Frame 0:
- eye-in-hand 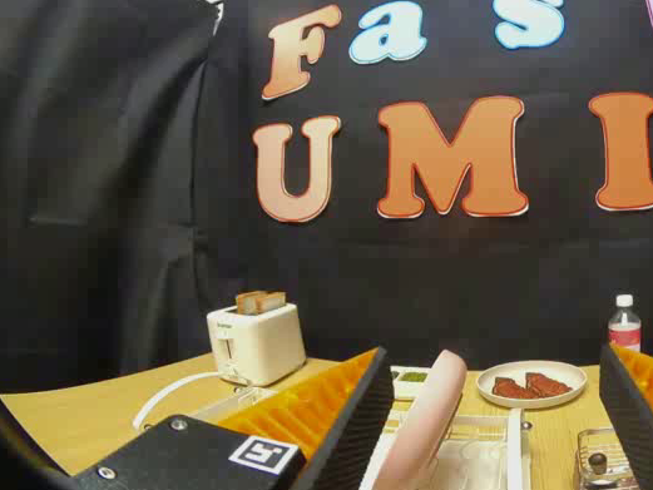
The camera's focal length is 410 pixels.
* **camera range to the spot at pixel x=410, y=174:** 90.0 centimetres
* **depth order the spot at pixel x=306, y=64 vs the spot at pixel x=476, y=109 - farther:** The spot at pixel x=306, y=64
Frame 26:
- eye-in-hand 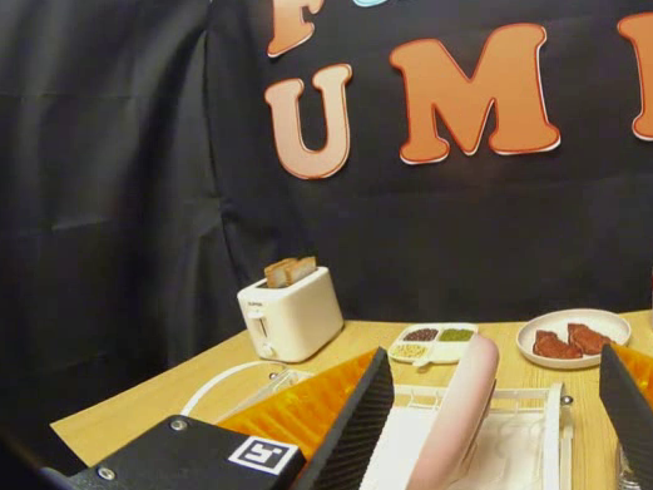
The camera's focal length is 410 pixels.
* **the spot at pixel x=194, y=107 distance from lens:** 113.7 centimetres
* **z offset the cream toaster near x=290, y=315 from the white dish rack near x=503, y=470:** 37.3 centimetres
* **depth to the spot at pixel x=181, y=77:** 109.6 centimetres
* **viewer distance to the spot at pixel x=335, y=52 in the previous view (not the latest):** 101.3 centimetres
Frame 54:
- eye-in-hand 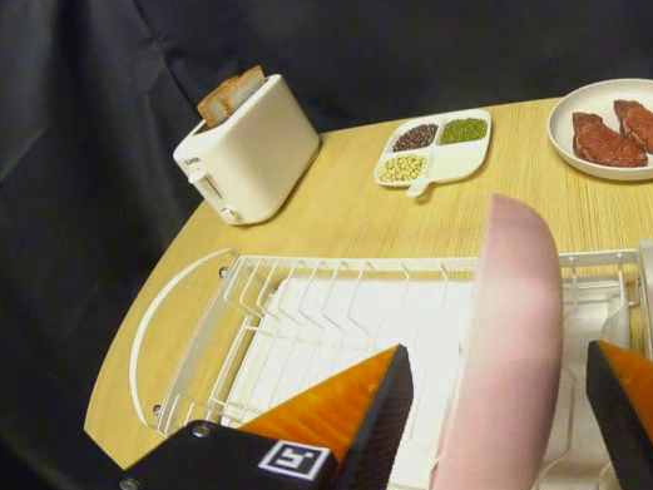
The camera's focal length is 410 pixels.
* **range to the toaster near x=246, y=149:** 52.2 centimetres
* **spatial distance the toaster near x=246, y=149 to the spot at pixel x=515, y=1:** 44.4 centimetres
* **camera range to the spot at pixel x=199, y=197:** 100.3 centimetres
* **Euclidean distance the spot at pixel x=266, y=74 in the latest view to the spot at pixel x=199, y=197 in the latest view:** 38.1 centimetres
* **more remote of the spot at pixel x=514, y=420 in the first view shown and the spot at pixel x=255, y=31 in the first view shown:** The spot at pixel x=255, y=31 in the first view shown
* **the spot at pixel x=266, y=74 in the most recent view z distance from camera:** 80.4 centimetres
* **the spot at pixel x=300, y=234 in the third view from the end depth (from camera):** 105.3 centimetres
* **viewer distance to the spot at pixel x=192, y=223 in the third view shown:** 71.8 centimetres
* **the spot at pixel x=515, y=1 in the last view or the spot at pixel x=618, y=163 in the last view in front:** The spot at pixel x=618, y=163 in the last view
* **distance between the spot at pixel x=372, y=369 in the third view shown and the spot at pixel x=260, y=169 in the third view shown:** 44.7 centimetres
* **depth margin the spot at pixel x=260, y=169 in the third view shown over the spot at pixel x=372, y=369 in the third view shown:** 40.4 centimetres
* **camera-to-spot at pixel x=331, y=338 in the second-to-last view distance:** 82.0 centimetres
